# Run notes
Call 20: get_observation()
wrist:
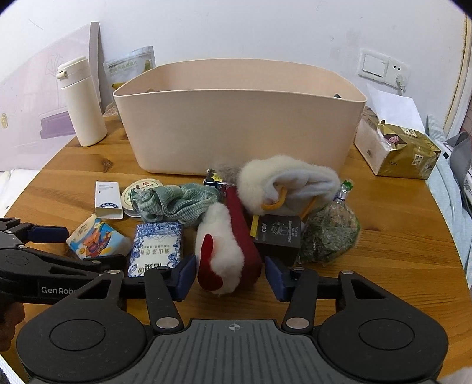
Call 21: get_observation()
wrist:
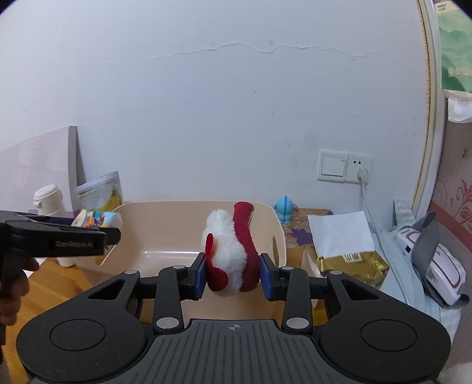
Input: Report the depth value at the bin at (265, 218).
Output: 15.1 in
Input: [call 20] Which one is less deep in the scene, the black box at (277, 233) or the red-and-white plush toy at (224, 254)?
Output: the red-and-white plush toy
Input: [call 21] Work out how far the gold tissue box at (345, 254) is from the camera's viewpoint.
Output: 12.7 in
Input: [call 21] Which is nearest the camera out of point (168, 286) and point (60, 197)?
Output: point (168, 286)
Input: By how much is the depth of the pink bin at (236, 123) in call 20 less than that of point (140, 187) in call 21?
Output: 18.1 in
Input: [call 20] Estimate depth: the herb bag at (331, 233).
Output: 6.9 in
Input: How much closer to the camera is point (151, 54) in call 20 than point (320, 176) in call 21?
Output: 8.0 in
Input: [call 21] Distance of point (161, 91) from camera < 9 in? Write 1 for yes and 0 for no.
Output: 0
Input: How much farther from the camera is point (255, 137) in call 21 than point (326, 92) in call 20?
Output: 10.2 in
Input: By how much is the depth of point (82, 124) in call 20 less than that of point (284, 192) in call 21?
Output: 11.9 in
